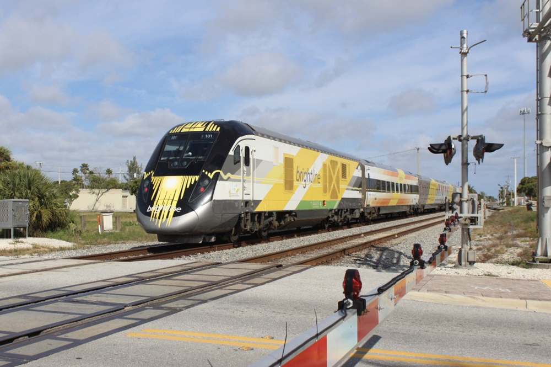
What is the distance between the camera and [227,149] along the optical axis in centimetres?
1427

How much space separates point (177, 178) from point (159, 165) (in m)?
1.05

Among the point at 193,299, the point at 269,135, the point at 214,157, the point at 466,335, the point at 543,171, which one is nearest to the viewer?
the point at 466,335

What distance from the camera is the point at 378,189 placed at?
30.8 m

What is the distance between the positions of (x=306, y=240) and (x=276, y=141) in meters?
3.82

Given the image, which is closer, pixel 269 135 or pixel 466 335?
pixel 466 335

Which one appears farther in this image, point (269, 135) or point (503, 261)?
point (269, 135)

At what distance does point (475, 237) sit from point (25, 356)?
2044cm

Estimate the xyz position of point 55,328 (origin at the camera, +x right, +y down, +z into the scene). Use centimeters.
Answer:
(-258, 170, 577)

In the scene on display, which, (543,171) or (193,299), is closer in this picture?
(193,299)

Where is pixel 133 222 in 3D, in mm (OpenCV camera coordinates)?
(-8338, 2290, 28797)

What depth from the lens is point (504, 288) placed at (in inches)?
315

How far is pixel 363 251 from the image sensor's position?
47.9 ft

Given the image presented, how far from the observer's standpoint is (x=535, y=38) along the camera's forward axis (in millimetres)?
10617

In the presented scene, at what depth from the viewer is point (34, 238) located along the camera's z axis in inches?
679

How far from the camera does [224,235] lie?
15586 millimetres

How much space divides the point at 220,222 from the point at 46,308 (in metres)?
7.47

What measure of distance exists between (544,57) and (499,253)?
17.5 ft

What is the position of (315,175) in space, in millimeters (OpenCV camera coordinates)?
(1641, -339, 20203)

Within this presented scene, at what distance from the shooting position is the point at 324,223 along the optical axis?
23.0m

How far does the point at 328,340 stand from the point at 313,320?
3280 millimetres

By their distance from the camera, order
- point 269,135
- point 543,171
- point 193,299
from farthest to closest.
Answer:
1. point 269,135
2. point 543,171
3. point 193,299

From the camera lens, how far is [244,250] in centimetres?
1447
